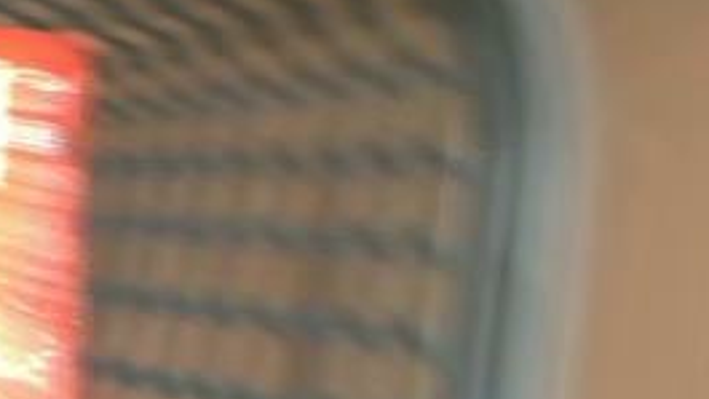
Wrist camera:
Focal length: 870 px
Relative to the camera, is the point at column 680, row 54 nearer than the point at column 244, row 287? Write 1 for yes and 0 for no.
0
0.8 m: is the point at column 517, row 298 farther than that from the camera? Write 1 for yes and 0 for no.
0
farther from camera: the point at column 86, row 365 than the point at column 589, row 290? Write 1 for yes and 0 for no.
0
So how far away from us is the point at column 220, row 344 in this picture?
0.391 m
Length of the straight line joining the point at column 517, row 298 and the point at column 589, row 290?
0.242 m
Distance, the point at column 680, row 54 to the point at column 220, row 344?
0.320 m
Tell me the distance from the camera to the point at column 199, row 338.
0.398 m
